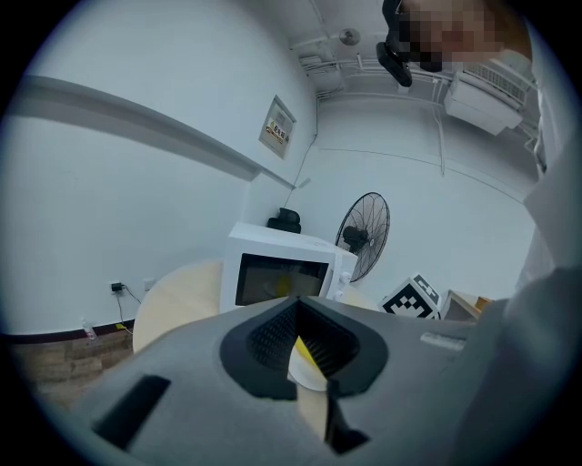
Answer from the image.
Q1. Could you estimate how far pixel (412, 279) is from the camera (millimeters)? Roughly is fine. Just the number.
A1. 149

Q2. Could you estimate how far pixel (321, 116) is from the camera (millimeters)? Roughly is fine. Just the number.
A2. 1767

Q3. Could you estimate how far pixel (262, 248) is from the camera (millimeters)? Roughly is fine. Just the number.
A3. 345

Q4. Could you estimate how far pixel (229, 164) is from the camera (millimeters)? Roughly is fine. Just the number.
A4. 1074

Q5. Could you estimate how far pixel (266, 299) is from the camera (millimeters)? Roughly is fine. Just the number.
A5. 385

